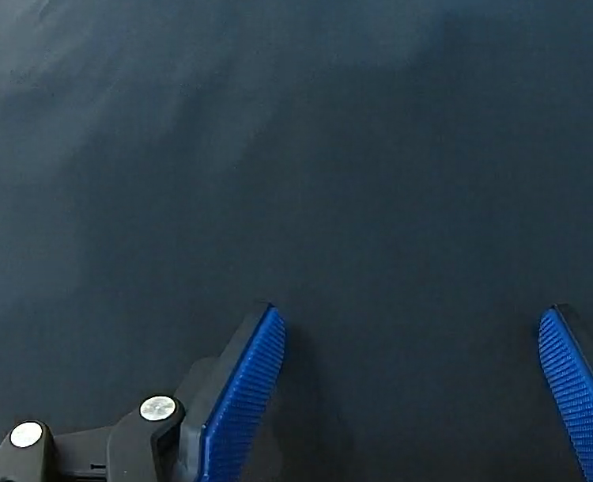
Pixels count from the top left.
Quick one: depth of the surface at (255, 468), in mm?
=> 118 millimetres
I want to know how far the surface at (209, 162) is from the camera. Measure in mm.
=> 147 millimetres
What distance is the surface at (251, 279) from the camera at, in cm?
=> 13.3 centimetres
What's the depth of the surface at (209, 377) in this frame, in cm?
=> 9.2 centimetres
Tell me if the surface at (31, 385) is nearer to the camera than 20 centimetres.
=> yes
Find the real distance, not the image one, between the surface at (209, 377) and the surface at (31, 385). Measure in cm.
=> 9.1 centimetres
